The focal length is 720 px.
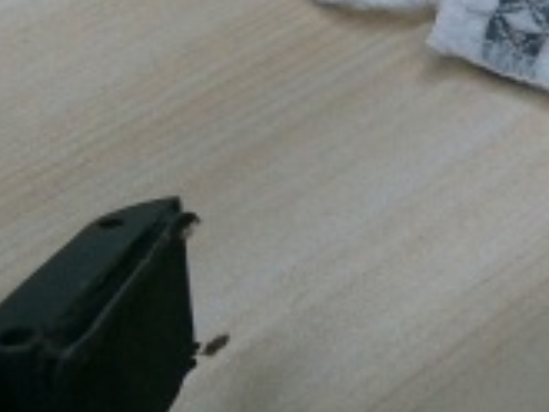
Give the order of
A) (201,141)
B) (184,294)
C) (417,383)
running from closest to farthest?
(184,294), (417,383), (201,141)

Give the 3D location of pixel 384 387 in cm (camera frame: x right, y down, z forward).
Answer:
(1.8, 3.0, 11.8)

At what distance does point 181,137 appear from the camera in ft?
0.473

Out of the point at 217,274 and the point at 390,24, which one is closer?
the point at 217,274

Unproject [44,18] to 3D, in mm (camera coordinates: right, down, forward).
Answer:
(-47, -40, 161)

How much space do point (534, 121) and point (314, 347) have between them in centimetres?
6.1

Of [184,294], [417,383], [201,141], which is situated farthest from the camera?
[201,141]

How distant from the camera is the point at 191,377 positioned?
0.404ft

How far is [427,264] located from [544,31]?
0.055 meters

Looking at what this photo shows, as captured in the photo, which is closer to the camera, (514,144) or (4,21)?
(514,144)

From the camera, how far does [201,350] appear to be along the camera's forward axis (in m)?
0.125

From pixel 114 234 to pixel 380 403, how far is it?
0.054 meters

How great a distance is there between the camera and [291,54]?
5.90 inches

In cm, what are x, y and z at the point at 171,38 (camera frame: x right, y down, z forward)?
(-2.1, -3.5, 15.5)

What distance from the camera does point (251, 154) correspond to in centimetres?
14.1

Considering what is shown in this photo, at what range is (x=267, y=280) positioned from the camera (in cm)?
12.9

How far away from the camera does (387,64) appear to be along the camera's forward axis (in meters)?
0.146

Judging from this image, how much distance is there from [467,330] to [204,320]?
45 millimetres

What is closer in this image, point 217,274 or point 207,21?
point 217,274

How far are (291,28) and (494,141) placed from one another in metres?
0.049

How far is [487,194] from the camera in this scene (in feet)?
0.429

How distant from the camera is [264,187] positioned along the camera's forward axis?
137 millimetres

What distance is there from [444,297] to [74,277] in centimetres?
6.7
